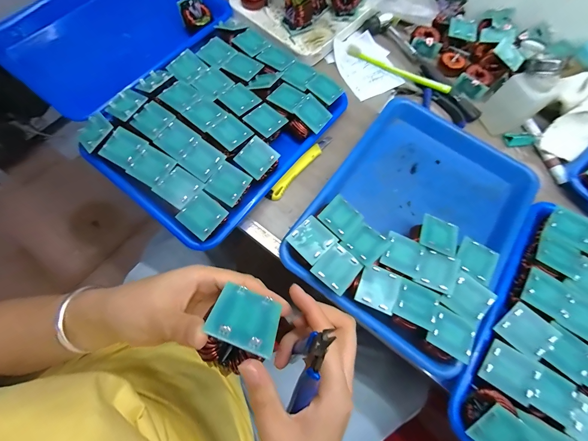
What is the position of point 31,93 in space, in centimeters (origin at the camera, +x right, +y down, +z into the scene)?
(-112.3, -54.2, 113.6)

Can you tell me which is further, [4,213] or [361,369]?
[4,213]

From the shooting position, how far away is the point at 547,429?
26.7 cm

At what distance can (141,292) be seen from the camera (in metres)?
0.195

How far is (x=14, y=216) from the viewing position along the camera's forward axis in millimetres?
1182

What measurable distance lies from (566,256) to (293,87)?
424mm

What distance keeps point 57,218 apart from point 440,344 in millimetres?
1584

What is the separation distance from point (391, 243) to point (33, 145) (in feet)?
5.259

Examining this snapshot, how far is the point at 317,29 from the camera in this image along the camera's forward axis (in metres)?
0.473

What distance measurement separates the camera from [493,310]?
1.042 ft

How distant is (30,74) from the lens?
490 millimetres

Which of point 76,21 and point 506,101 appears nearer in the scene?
point 506,101

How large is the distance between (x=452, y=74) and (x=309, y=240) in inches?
17.51

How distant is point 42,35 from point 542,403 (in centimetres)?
88.6

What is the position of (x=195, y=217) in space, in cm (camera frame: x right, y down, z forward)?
(-11.8, -0.4, 31.8)

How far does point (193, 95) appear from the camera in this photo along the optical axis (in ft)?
1.235

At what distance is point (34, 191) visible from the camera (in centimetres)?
119.1

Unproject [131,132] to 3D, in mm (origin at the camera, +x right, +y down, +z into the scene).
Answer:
(-214, -117, 351)

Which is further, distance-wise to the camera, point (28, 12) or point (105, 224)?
point (105, 224)

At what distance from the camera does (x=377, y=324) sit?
31.0cm

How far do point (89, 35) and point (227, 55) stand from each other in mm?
334

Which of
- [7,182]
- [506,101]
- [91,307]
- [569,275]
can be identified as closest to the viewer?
[91,307]

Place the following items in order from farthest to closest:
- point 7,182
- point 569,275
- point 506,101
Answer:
point 7,182 → point 506,101 → point 569,275
